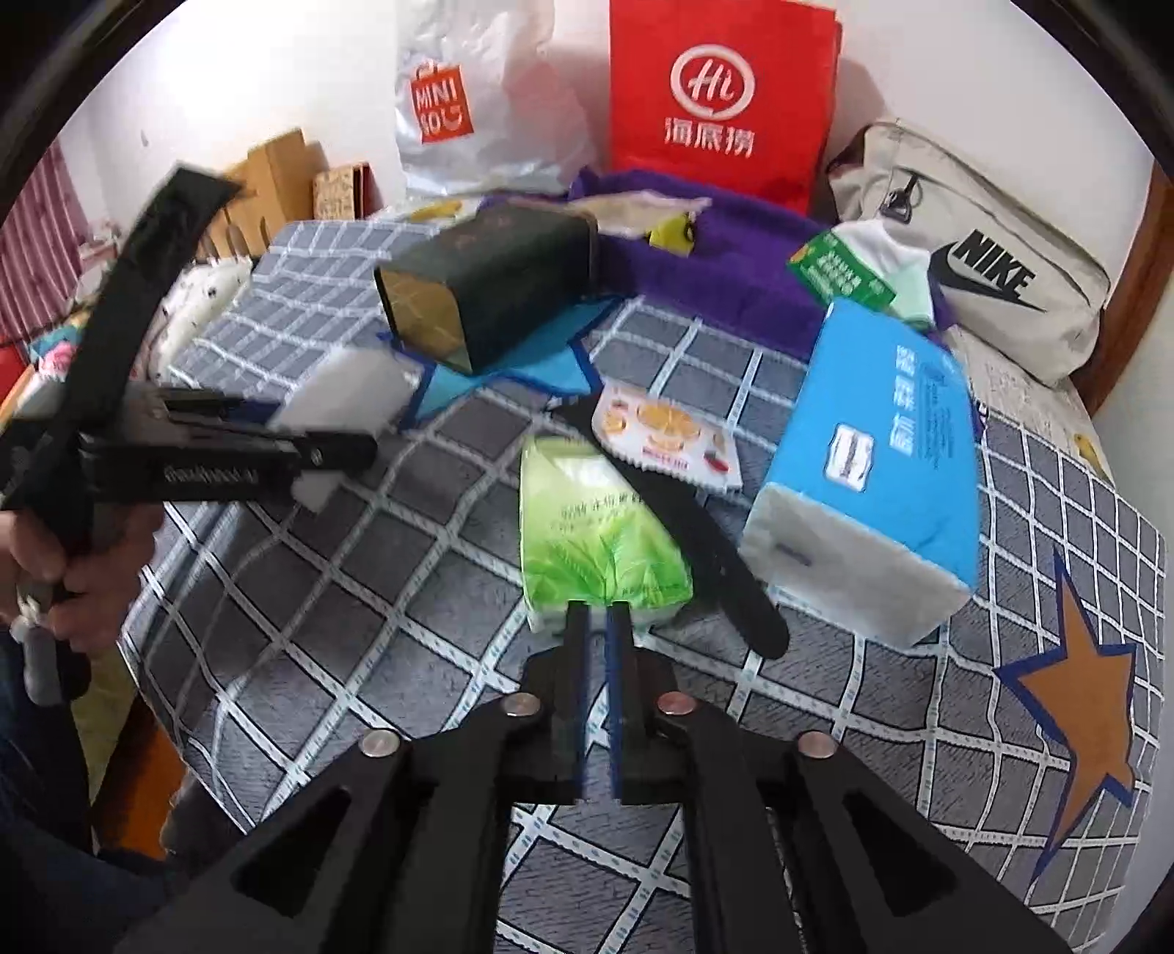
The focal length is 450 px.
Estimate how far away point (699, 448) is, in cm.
18.4
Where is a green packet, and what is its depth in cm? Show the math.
Position in the image: (593, 544)
Endpoints: (521, 536), (662, 526)
Size in pixels = sqrt((662 - 521)^2 + (536 - 526)^2) = 141 px
True size: about 5.0 cm
Distance from the camera = focal length * true size / size in pixels = 450 * 5.0 / 141 = 16.0 cm
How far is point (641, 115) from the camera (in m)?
0.35
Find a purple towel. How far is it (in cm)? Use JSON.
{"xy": [735, 279], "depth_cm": 24.2}
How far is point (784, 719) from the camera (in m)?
0.14
